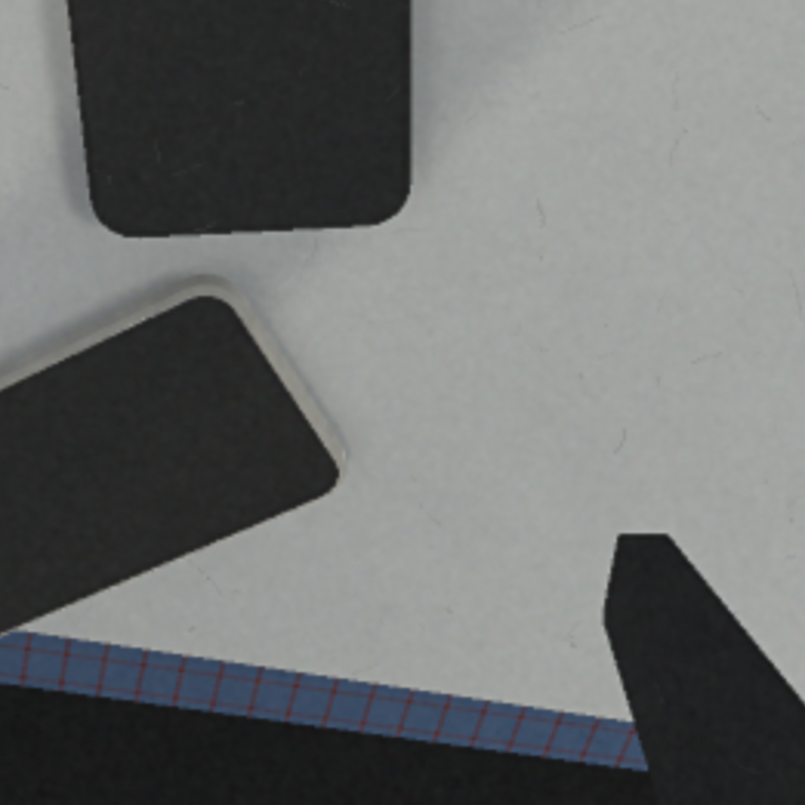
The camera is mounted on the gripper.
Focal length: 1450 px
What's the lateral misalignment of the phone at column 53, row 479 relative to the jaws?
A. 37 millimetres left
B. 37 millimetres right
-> A.
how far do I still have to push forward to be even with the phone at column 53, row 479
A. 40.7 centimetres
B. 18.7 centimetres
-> B.
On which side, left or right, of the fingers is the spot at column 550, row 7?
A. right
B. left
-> A.
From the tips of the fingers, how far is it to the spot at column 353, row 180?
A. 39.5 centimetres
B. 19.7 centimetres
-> B.
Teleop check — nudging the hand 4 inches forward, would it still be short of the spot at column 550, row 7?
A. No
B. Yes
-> B.
